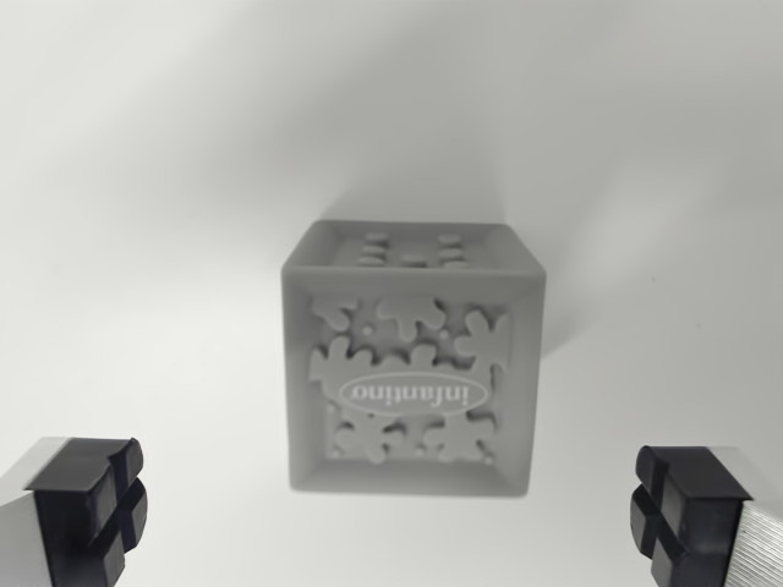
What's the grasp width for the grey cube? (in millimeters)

Probably around 55 millimetres.

